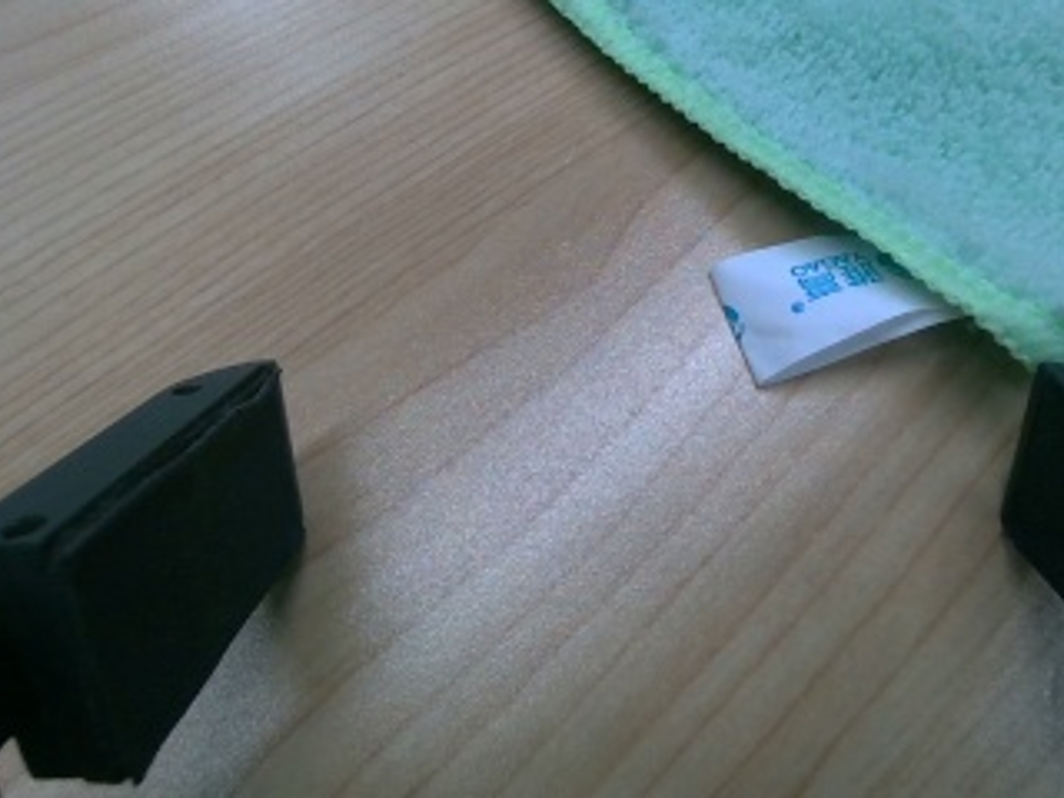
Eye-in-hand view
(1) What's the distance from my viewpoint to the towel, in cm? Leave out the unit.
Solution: 11.7
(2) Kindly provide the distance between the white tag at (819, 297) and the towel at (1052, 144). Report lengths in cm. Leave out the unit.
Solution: 5.1
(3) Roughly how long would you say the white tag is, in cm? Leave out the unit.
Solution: 2.6
